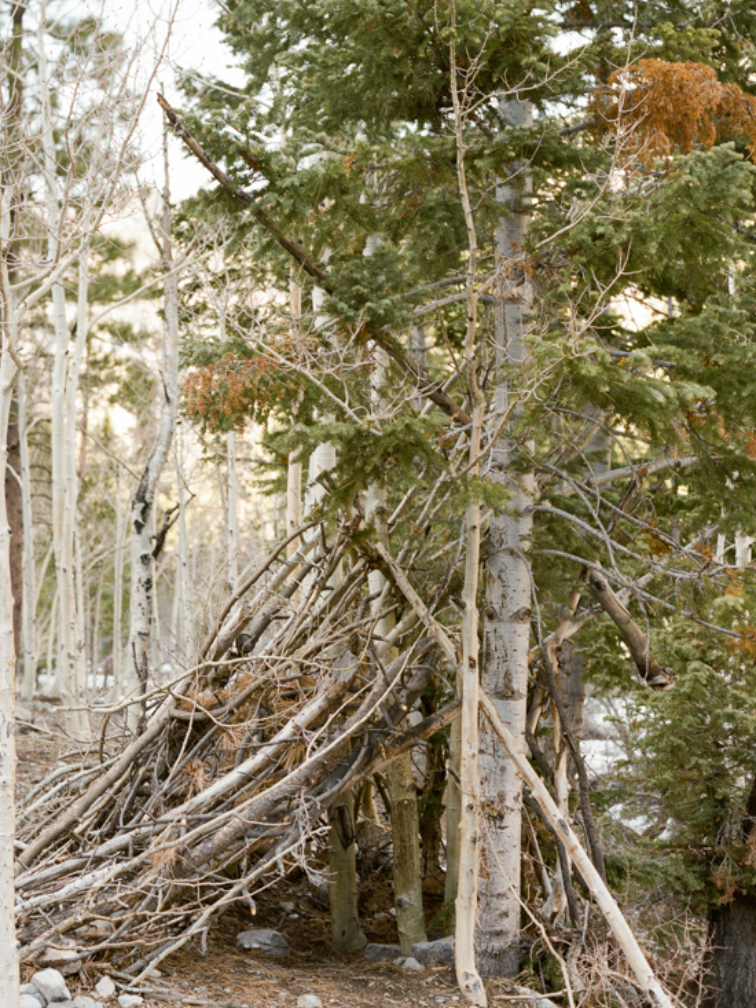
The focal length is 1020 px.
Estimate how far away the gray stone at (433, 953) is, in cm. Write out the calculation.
Endpoints: (412, 951), (454, 951)
Real span ≈ 24.6 cm
Span in the image = 454 - 412 = 42 px
Depth = focal length · real span / span in the image = 1020 · 24.6 / 42 = 597.4 cm
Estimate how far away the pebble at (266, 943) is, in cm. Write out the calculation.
Endpoints: (238, 934), (290, 951)
Real span ≈ 33.6 cm
Span in the image = √((290 - 238)² + (951 - 934)²) = 55 px
Depth = focal length · real span / span in the image = 1020 · 33.6 / 55 = 623.1 cm
